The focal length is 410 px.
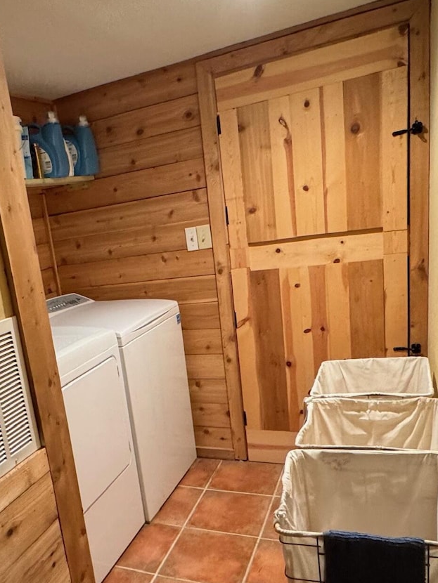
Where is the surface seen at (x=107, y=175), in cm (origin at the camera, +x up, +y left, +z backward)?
(68, 65, -239)

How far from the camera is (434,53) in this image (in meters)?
1.61

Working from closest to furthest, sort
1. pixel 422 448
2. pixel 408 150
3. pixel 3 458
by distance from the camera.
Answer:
pixel 3 458
pixel 422 448
pixel 408 150

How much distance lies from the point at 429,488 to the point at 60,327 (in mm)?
1598

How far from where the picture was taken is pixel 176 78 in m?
2.15

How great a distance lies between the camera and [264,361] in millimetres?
2290

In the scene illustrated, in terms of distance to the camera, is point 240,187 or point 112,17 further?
point 240,187

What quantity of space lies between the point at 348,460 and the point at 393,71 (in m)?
1.61

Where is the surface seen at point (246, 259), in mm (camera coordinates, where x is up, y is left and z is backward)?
(171, -147, -2204)

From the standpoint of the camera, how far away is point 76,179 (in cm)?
229

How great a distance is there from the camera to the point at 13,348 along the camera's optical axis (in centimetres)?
109

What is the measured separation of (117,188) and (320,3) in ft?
4.44

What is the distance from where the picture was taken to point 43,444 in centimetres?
118

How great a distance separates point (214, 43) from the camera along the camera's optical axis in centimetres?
196

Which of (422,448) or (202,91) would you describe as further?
(202,91)

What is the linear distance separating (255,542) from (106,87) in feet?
7.98

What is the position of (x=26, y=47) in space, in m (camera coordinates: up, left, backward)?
(1.04, 0.82, -1.75)

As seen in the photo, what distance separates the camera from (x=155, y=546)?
6.22ft

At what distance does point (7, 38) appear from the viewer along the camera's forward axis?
1.66 m

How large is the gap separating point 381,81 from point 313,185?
520mm

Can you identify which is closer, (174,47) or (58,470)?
(58,470)

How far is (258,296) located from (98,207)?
1093 millimetres

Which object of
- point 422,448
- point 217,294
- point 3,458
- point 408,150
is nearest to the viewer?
point 3,458
